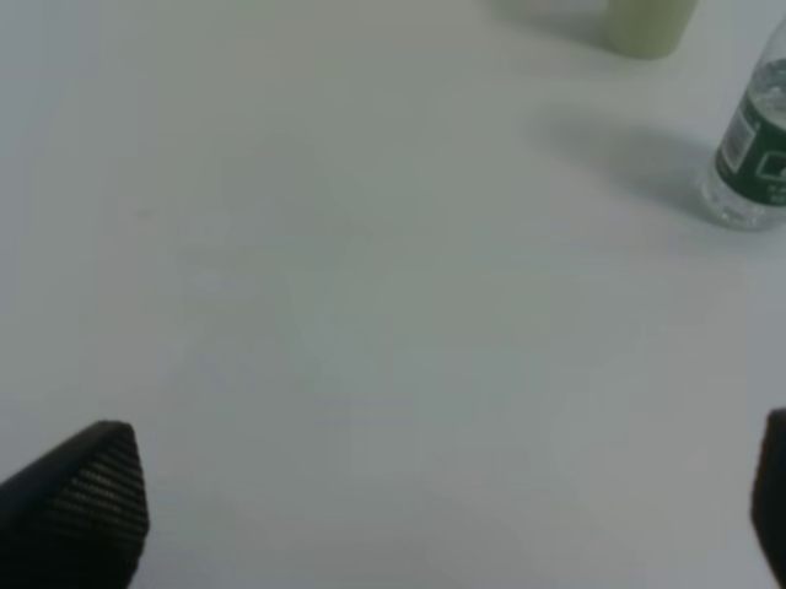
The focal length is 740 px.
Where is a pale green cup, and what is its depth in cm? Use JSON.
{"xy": [645, 27], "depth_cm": 46.1}
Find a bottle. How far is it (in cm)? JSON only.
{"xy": [746, 178], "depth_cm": 36.4}
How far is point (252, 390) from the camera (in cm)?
34.4
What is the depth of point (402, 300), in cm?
37.6
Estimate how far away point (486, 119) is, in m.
0.458
